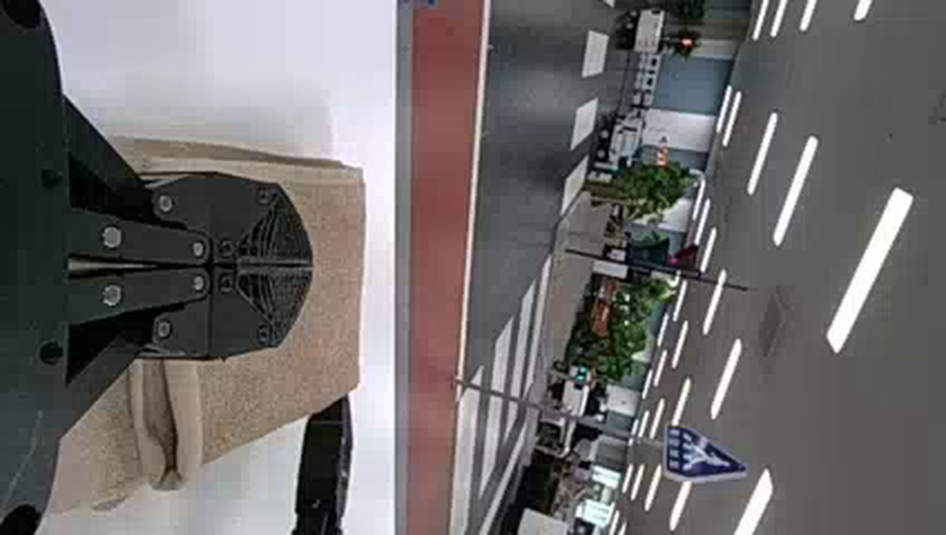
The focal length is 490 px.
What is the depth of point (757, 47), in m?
10.430
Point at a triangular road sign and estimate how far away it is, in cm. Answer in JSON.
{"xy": [703, 455], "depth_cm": 311.7}
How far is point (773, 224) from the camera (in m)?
6.285
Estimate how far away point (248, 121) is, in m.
0.306
